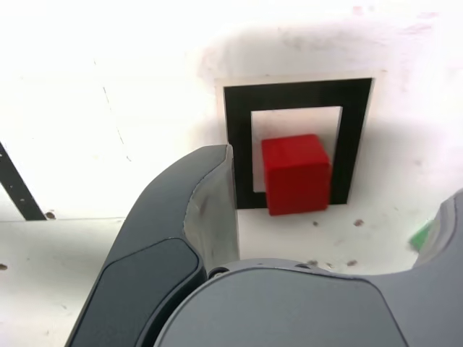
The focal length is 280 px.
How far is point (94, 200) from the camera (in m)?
0.241
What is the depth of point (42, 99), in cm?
19.2
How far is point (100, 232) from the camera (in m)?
0.262
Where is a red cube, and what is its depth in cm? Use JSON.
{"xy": [296, 160], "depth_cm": 17.8}
